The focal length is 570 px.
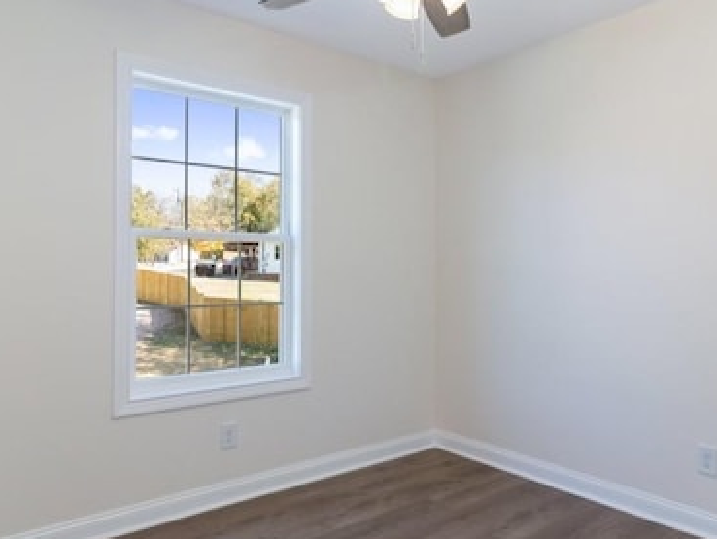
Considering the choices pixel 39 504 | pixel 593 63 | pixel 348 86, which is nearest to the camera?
pixel 39 504

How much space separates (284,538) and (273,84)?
2.33 metres

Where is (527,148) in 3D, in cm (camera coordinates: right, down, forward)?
(101, -71, 335)

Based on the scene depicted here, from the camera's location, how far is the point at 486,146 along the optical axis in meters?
3.60

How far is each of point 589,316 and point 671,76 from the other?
125 cm

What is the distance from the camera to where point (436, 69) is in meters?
3.73

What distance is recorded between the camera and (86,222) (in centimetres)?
268

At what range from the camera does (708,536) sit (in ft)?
8.16

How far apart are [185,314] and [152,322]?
18 centimetres

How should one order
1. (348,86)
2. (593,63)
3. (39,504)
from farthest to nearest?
(348,86) > (593,63) > (39,504)

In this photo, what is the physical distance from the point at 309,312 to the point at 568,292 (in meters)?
1.48

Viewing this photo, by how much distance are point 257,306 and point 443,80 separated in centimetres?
198

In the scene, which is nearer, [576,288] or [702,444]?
[702,444]

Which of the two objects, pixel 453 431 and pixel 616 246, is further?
pixel 453 431

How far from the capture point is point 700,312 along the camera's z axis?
2.56 metres

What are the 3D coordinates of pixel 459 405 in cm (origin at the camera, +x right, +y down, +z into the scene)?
(69, 92, 378)

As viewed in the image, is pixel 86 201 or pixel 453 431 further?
pixel 453 431

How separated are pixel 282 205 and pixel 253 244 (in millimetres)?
302

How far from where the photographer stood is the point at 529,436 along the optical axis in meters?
3.31

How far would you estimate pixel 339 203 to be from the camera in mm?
3500

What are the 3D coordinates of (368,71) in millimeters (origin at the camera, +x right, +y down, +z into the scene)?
(73, -1238, 3622)

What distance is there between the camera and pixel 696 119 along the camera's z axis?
2.59 metres

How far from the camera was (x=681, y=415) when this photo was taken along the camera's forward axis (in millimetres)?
2620
